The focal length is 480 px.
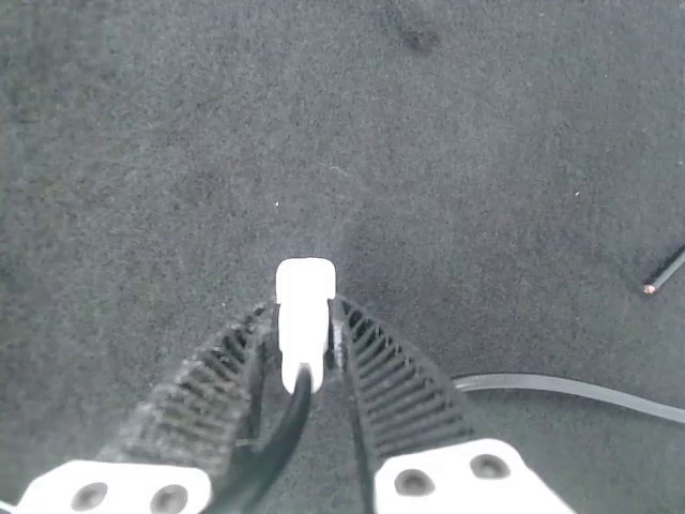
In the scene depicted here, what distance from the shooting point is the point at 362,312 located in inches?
4.79

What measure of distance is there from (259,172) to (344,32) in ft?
0.19

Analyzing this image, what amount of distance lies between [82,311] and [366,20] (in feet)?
0.44

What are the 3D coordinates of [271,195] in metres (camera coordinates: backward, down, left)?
(-0.162, -0.018, 0.022)

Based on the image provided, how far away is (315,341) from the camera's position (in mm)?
121

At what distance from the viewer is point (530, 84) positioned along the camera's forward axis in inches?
6.95

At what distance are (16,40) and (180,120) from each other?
0.06 m

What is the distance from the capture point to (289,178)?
163mm

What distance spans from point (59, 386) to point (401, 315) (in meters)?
0.11

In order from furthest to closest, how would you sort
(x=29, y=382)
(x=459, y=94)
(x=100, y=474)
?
1. (x=459, y=94)
2. (x=29, y=382)
3. (x=100, y=474)

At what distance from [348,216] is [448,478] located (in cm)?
10.3

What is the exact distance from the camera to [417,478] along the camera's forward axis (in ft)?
0.25

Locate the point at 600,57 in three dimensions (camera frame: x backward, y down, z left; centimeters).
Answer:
(-18.1, -7.2, -9.8)

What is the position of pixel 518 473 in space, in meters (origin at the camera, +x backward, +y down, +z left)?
(-0.075, 0.034, -0.028)

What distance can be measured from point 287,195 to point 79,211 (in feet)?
0.21

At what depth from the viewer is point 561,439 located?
172 mm

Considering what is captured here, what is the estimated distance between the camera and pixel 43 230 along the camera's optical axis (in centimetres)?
15.2

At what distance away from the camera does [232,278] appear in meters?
0.16

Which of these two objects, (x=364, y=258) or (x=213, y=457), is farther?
(x=364, y=258)

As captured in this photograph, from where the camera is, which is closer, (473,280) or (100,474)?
(100,474)

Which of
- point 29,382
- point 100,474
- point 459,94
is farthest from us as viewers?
point 459,94

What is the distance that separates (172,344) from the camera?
156mm
